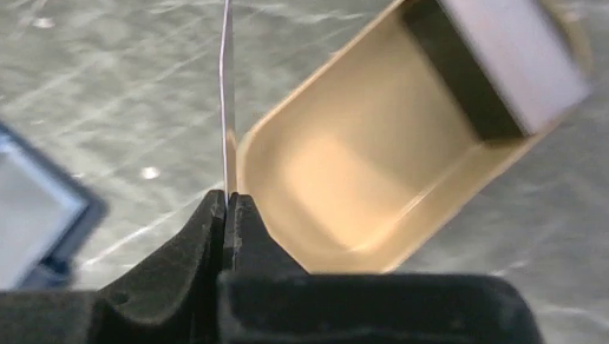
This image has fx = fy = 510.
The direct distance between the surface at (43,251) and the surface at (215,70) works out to 15.1 centimeters.
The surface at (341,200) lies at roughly 31.0 centimeters from the camera.
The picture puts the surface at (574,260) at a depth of 32.4 centimeters.
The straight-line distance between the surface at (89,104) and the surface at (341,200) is 16.2 centimeters.
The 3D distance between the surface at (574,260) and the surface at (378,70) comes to 16.3 centimeters.
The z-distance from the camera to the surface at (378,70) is 30.7 centimeters.
